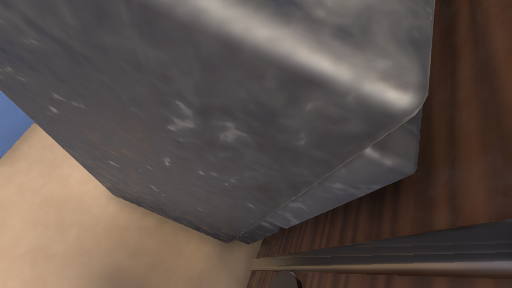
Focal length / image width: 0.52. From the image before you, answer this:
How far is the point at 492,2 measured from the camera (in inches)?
12.15

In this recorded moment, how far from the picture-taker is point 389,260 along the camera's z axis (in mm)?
277

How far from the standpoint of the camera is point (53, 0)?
0.182m

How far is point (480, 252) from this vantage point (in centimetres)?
19.0

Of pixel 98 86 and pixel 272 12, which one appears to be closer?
pixel 272 12

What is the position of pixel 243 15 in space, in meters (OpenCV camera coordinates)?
(-0.007, -0.071, 0.150)

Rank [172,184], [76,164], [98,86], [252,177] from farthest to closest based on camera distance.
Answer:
[76,164] → [172,184] → [252,177] → [98,86]

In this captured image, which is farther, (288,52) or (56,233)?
(56,233)

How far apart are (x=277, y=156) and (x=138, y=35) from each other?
15.1cm

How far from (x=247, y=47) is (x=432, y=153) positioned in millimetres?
253

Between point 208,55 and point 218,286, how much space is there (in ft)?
3.039

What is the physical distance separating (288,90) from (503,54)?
0.784 ft

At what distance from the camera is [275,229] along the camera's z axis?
0.622m

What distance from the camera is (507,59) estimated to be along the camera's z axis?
0.253 metres

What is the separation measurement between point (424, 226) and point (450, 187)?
0.147 feet

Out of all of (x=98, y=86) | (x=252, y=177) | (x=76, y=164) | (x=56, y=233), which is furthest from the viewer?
(x=76, y=164)

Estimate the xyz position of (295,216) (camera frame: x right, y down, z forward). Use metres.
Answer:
(0.068, 0.125, 0.468)

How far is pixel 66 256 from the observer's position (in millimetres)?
866

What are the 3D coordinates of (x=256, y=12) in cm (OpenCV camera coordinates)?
(0.0, -7.3, 15.0)

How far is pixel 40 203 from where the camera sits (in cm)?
91.1

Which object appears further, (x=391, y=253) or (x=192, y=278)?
(x=192, y=278)

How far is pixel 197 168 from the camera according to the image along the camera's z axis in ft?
1.225

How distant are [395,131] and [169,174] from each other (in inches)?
13.61
